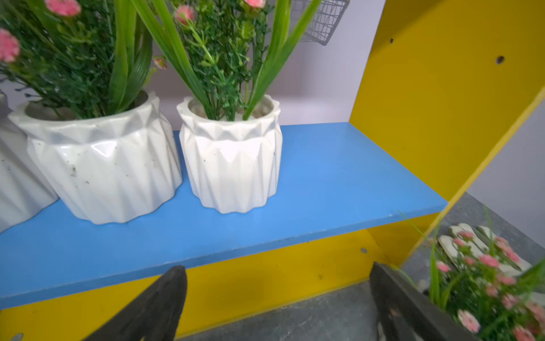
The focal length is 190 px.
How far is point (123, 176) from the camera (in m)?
0.137
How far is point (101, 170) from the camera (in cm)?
12.9
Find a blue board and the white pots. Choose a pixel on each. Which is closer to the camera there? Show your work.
Blue board: at (339, 182), depth ≈ 22.3 cm
White pots: at (233, 165), depth ≈ 14.7 cm
Depths: 14.7 < 22.3
Closer: white pots
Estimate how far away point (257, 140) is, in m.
0.146
